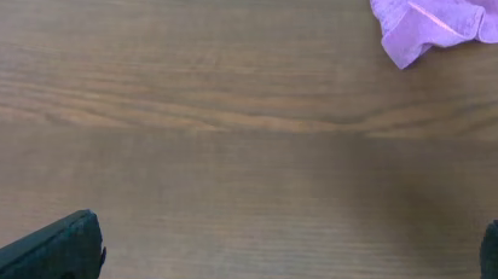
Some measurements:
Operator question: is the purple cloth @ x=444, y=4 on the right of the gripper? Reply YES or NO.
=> YES.
